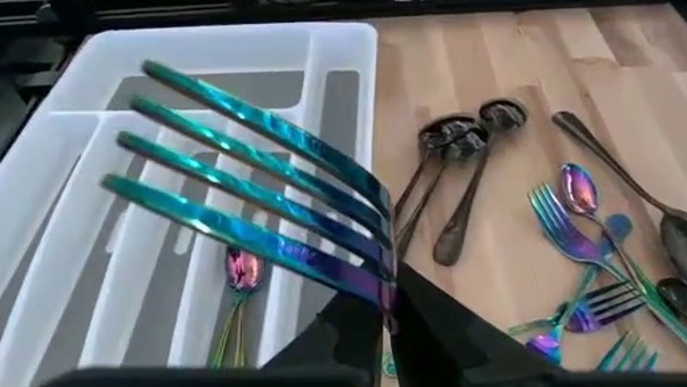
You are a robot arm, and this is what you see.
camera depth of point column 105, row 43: 44.9 centimetres
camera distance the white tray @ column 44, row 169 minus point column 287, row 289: 7.8 centimetres
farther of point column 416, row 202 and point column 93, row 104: point column 93, row 104
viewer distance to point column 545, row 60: 46.5 centimetres
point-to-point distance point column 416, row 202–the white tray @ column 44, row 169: 33.3 centimetres
